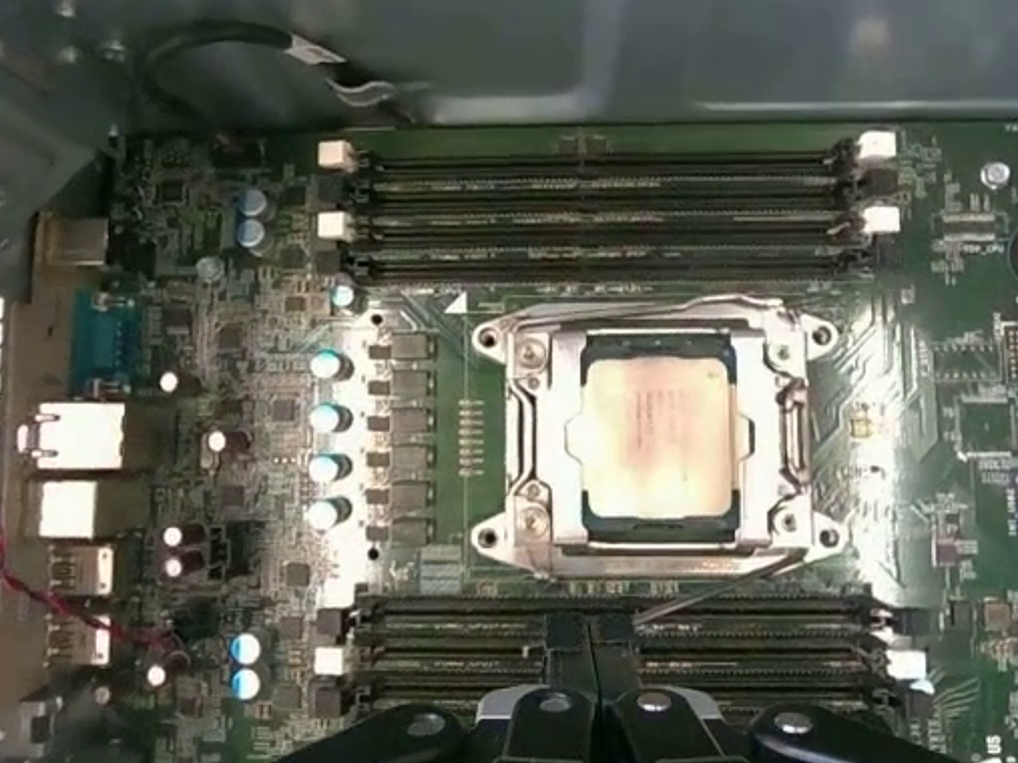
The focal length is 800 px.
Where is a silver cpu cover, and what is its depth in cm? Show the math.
Location: (655, 416)
Edge pixels: (508, 442), (809, 433)
Apparent size = sqrt((809 - 508)^2 + (442 - 433)^2) = 301 px
Physical size: about 8.2 cm
Distance from the camera = focal length * physical size / apparent size = 800 * 8.2 / 301 = 21.8 cm
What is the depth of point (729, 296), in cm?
22.3
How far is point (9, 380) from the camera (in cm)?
19.6
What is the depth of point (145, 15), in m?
0.17
